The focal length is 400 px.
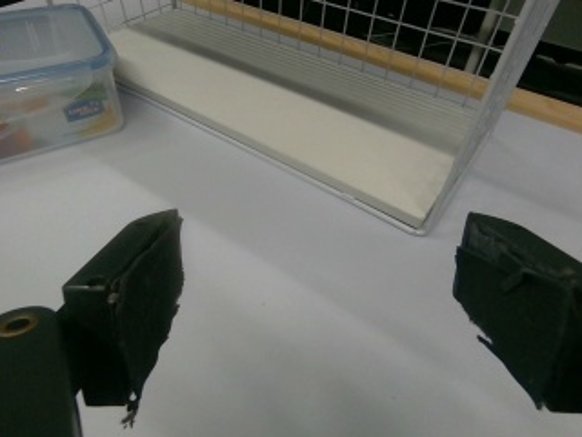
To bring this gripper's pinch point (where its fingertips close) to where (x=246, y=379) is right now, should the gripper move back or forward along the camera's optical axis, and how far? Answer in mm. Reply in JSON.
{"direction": "forward", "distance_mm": 89}

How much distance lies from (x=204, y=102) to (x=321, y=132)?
10.9 centimetres

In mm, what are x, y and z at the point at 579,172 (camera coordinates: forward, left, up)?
(329, -236, 38)

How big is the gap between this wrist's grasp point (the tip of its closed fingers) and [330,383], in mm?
120

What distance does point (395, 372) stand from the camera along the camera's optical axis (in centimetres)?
20.9

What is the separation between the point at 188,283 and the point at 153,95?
0.677 feet

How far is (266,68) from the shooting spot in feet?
1.287

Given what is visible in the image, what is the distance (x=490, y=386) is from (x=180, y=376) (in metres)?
0.160

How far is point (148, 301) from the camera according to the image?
0.075 meters

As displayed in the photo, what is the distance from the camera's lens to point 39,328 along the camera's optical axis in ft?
0.201

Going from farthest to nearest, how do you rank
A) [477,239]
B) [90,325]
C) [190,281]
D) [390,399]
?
[190,281] > [390,399] > [477,239] > [90,325]

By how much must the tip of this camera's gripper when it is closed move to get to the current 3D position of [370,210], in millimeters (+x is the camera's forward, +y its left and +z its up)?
(169, -50, 12)

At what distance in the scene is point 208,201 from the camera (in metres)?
0.285

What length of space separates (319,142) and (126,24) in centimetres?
31.2

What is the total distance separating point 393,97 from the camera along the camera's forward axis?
1.198ft

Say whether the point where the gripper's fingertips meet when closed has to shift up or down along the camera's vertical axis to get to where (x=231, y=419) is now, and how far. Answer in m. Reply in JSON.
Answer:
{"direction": "down", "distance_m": 0.090}

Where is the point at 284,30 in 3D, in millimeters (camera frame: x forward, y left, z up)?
(484, 8, 231)

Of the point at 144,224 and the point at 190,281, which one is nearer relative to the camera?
the point at 144,224

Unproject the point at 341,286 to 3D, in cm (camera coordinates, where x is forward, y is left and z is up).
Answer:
(24.2, -3.0, -4.2)

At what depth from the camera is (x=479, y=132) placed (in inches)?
10.55

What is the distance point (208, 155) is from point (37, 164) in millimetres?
134

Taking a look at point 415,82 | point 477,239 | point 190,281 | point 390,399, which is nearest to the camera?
point 477,239

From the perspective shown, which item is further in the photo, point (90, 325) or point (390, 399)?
point (390, 399)

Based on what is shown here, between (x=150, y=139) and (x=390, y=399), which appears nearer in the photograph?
(x=390, y=399)

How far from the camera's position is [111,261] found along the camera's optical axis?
0.229ft

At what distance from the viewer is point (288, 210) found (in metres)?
0.282

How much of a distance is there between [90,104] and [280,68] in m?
0.183
